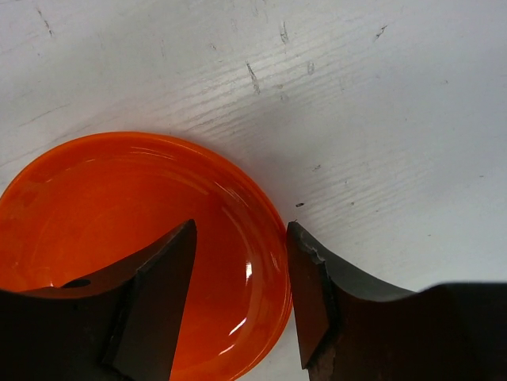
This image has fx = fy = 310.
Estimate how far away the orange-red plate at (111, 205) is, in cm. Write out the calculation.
Actual size ≈ 15.2 cm
Edge pixels: (20, 172), (287, 317)
Size in pixels = sqrt((287 - 20)^2 + (317 - 172)^2) = 304 px
Distance = focal length * actual size / size in pixels = 310 * 15.2 / 304 = 15.5 cm
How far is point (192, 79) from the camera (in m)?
0.153
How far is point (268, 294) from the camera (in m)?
0.169
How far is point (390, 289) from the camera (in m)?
0.072
